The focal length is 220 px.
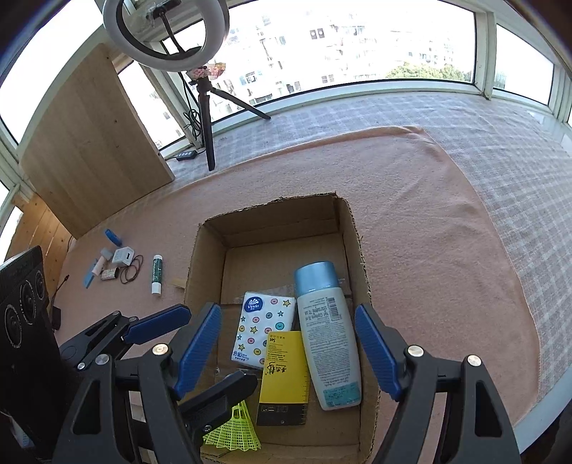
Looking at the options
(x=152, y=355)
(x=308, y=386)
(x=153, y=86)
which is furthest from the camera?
(x=153, y=86)

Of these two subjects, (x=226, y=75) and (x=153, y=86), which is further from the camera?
(x=226, y=75)

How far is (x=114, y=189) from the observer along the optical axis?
0.436 meters

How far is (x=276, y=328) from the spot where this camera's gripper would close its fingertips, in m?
0.080

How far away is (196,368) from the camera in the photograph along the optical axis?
7.3 centimetres

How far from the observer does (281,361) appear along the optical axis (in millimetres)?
181

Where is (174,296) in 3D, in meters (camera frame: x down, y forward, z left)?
(0.072, 0.289, 0.166)

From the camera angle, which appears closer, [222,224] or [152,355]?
[152,355]

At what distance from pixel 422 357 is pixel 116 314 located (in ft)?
0.659

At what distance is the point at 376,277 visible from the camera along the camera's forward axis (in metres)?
0.227

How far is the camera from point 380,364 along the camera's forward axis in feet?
0.243

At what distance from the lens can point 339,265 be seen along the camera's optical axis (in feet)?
0.784

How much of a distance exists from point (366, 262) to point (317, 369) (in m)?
0.129

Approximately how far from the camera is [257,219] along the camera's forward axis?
0.248 meters

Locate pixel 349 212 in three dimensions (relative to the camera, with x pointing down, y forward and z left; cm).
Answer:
(-3.2, 19.7, -5.8)

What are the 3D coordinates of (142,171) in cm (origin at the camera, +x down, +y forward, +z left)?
(-18.0, 41.7, 34.3)

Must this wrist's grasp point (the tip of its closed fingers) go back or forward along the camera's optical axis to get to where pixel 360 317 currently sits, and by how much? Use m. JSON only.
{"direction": "back", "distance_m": 0.025}

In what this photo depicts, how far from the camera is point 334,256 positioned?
24.6 cm

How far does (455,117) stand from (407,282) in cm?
43.7

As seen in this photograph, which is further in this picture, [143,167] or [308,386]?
[143,167]

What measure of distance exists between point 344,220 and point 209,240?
15.9cm

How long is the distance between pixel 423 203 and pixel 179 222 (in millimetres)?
393

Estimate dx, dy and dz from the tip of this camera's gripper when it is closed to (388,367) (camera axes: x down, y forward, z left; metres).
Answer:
(0.008, -0.062, -0.037)

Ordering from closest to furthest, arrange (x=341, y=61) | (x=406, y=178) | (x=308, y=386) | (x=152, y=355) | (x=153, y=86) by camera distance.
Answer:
(x=152, y=355), (x=308, y=386), (x=406, y=178), (x=153, y=86), (x=341, y=61)

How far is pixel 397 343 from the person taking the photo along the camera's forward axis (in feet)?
0.249

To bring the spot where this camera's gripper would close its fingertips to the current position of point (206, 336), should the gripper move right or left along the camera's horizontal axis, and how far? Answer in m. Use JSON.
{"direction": "left", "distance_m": 0.037}

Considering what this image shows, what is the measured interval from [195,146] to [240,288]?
446 millimetres
